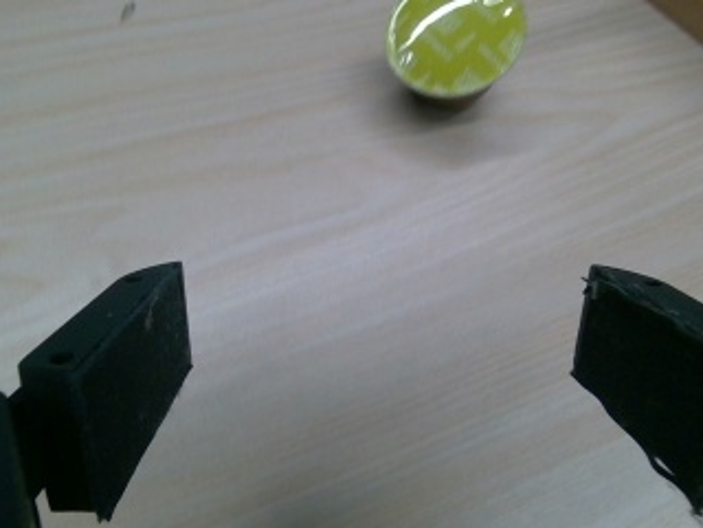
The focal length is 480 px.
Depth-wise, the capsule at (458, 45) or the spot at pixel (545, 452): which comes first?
That's the spot at pixel (545, 452).
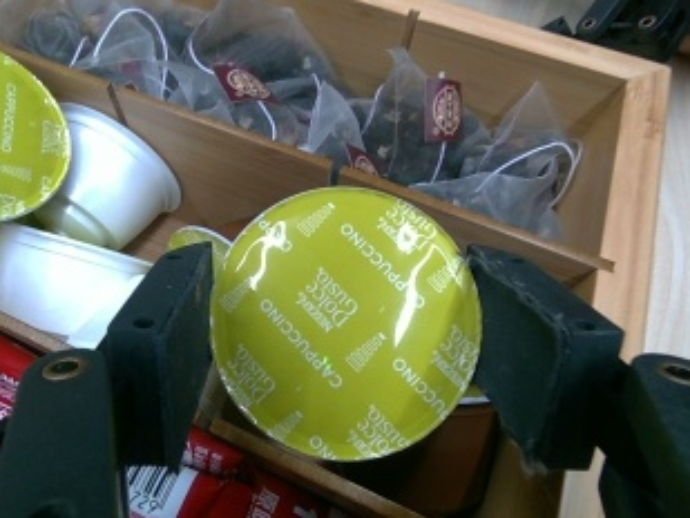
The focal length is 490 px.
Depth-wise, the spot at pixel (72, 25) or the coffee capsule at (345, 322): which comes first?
That's the coffee capsule at (345, 322).
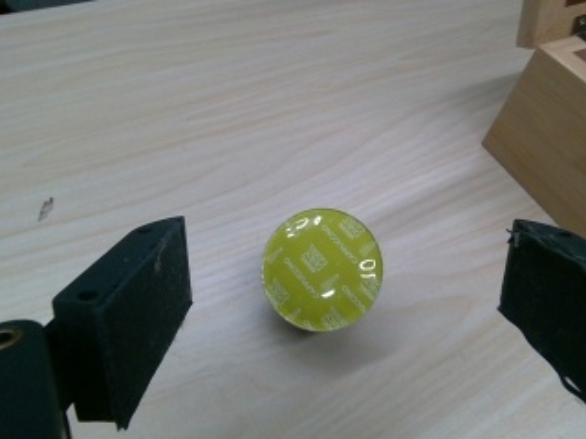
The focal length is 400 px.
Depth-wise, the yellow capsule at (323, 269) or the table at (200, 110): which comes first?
That's the yellow capsule.
